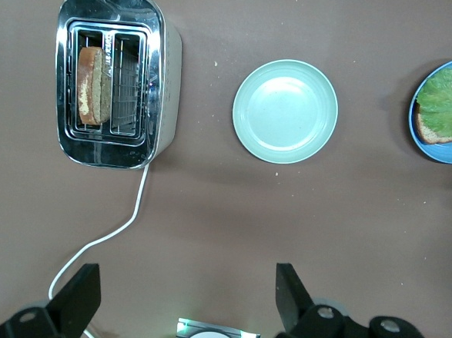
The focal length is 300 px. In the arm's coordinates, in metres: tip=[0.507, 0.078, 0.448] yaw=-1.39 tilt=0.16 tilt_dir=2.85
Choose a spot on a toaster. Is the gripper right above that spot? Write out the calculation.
Toaster: pixel (113, 76)
Spot straight below the gripper: (219, 136)
Offset right in the image: about -0.142 m
Offset up in the image: about 0.114 m
Image right, in the arm's axes = (cos(yaw), sin(yaw)) = (cos(-1.39), sin(-1.39)) = (0.180, -0.984)
Image up, in the arm's axes = (-sin(yaw), cos(yaw)) = (0.984, 0.180)
Move = offset right * image right + offset up * image up = -0.142 * (0.180, -0.984) + 0.114 * (0.984, 0.180) = (0.087, 0.160) m
New position = tip + move = (0.507, 0.078) + (0.087, 0.160) = (0.594, 0.238) m
Length of the move = sqrt(0.087^2 + 0.160^2) = 0.182 m
Lined up (within 0.02 m)? 0.182 >= 0.02, so no
